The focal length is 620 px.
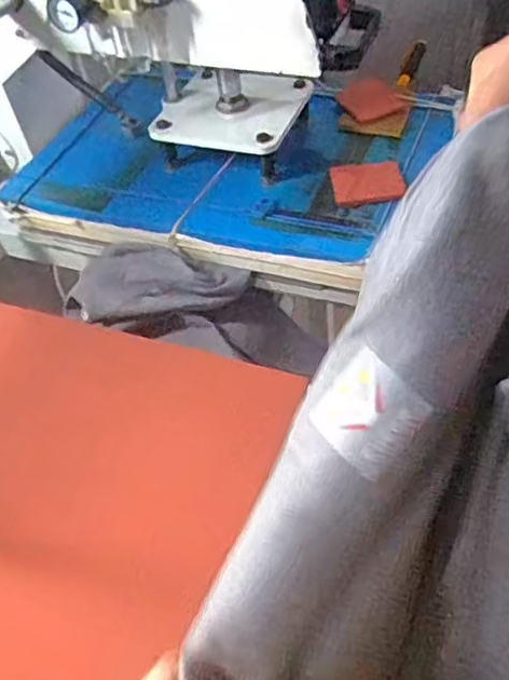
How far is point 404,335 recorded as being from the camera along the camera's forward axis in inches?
10.40

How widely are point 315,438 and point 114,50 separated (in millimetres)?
681

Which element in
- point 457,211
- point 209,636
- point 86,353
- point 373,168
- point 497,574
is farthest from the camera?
point 373,168

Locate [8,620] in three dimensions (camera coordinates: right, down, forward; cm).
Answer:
(-20.8, 23.6, 55.5)

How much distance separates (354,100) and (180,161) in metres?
0.299

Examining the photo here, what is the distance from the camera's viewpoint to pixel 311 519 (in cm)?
28.0

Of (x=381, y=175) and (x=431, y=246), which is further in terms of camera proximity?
(x=381, y=175)

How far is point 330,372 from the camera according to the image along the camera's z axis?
285 mm

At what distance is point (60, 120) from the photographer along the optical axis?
1.019 metres

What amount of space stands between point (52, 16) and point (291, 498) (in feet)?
2.168

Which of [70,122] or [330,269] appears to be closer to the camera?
[330,269]

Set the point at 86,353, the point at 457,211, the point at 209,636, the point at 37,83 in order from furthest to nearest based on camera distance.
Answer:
the point at 37,83 → the point at 86,353 → the point at 209,636 → the point at 457,211

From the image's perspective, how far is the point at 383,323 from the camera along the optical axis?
269 millimetres

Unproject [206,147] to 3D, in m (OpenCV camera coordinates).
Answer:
(-0.065, -0.266, 0.855)

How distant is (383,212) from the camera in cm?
79.5

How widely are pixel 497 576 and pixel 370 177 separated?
0.590 meters

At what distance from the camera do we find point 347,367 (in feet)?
0.912

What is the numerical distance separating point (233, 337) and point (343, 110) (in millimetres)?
415

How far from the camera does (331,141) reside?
933 mm

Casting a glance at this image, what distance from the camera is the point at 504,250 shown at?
0.257 m

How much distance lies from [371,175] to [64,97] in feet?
1.665

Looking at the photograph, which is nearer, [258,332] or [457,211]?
[457,211]

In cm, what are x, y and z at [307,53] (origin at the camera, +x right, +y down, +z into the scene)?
(6.3, -33.7, 71.7)
